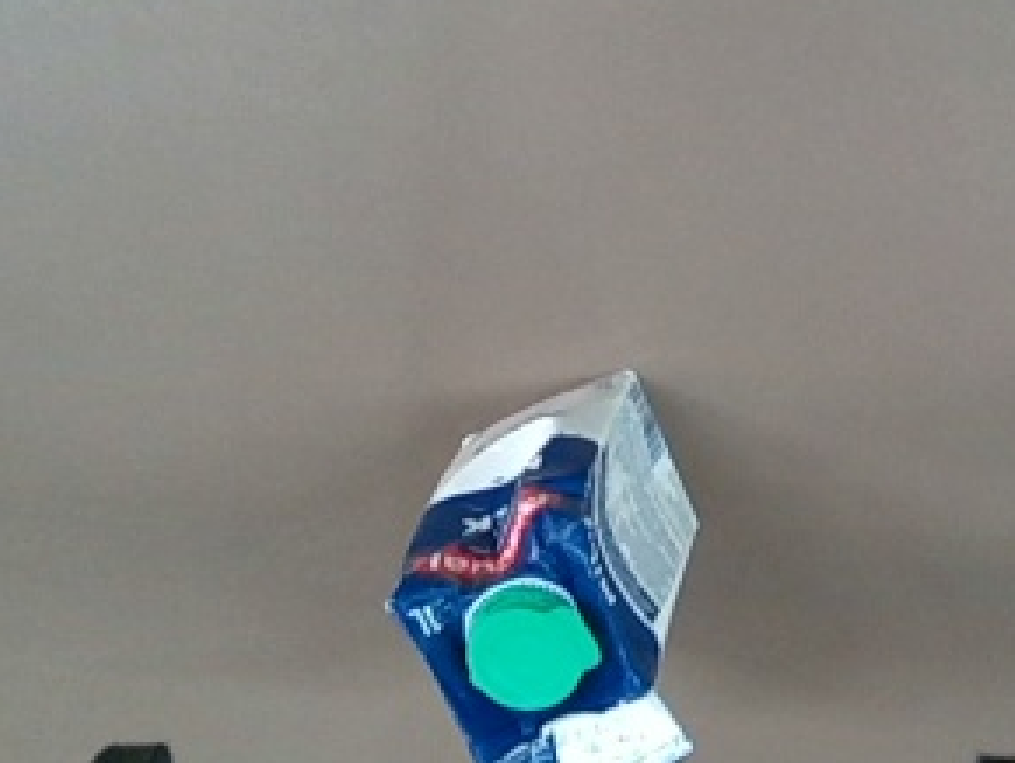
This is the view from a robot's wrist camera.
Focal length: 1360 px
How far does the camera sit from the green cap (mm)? 346
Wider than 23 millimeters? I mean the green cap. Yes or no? yes
